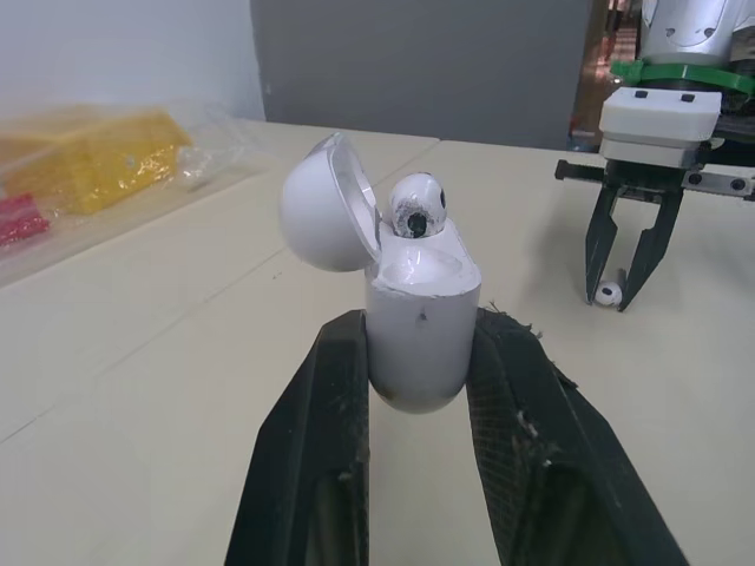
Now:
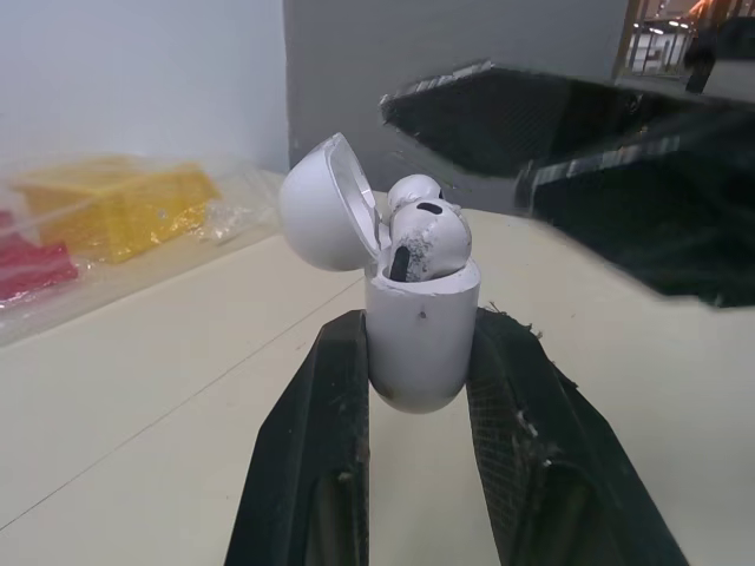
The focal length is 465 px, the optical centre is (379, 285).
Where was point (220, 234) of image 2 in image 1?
[191, 178]
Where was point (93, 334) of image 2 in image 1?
[65, 278]
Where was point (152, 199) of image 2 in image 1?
[117, 144]
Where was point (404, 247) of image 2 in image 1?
moved
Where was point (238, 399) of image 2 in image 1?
[214, 329]
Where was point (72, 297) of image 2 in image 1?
[41, 245]
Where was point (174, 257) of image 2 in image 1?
[144, 202]
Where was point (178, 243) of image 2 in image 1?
[148, 188]
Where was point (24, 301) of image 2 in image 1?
out of view
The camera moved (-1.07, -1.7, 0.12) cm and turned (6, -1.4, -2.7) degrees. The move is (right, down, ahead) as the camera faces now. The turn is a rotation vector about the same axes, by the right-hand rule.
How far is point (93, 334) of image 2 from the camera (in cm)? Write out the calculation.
Match in image 1: (65, 278)
Lens distortion: small
Corrected for the turn = (65, 278) rotated by (-6, 1.4, 2.7) degrees = (80, 312)
Disparity in y = 312 - 334 = -22 px
Pixels from centre = 312 - 285 = 27 px
Depth = (focal length * move down - pixels from centre * move ahead) / disparity = (465 * (-1.7) - 27 * 0.12) / (-22) = (-790.5 - 3.24) / (-22) = -793.74 / (-22) = 36.1 cm
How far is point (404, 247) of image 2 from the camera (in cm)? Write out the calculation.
Match in image 1: it moved, so can't triangulate
Estimated depth ≈ 7.6 cm
